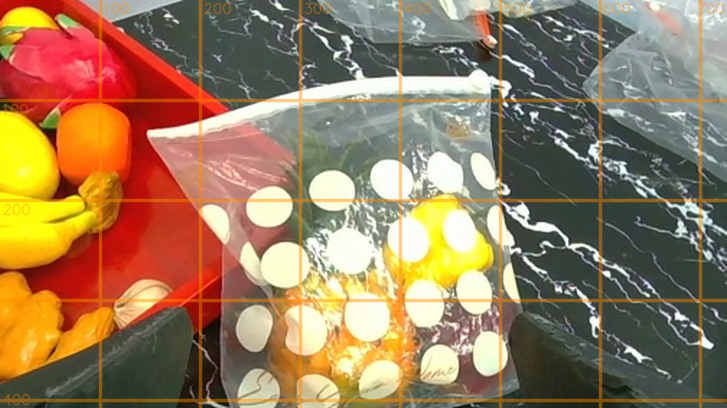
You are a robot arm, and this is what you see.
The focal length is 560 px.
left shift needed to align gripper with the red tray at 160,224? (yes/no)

yes

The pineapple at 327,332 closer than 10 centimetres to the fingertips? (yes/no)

no

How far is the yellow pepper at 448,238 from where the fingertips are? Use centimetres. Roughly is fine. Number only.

24

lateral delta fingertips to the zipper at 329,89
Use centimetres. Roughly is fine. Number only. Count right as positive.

-2

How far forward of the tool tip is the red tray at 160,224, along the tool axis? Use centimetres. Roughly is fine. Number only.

26

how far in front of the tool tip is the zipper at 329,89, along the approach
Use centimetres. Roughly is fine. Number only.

27

